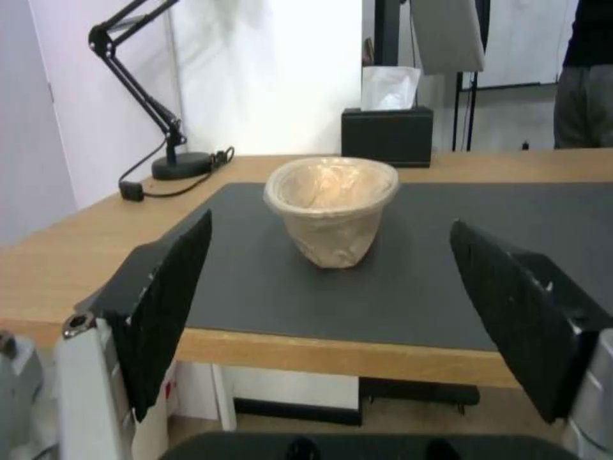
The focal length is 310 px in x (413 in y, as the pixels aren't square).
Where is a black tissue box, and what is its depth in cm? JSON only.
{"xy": [394, 138], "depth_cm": 68.2}
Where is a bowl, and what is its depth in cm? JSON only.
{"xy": [329, 199], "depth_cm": 41.3}
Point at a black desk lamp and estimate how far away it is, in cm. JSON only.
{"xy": [184, 165], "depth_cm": 72.0}
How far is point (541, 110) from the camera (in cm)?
261.5
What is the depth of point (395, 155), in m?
0.691
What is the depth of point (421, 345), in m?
0.251
